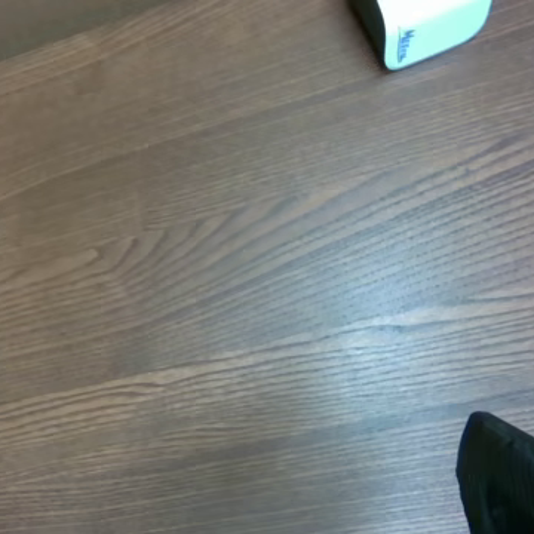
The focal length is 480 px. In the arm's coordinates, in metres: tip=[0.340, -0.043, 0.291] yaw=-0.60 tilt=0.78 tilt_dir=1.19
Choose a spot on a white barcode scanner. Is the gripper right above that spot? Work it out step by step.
White barcode scanner: at (414, 28)
Where the gripper would land: (278, 423)
Offset right in the image ≈ 0.128 m
Offset up in the image ≈ 0.308 m
Image right, in the arm's axes = (cos(yaw), sin(yaw)) = (cos(-0.60), sin(-0.60)) = (0.825, -0.565)
Image up, in the arm's axes = (-sin(yaw), cos(yaw)) = (0.565, 0.825)
Move = offset right * image right + offset up * image up = 0.128 * (0.825, -0.565) + 0.308 * (0.565, 0.825) = (0.280, 0.182) m
Goal = tip + move = (0.340, -0.043) + (0.280, 0.182) = (0.620, 0.139) m
Length of the move = sqrt(0.280^2 + 0.182^2) = 0.334 m
Lined up (within 0.02 m)? 0.334 >= 0.02, so no
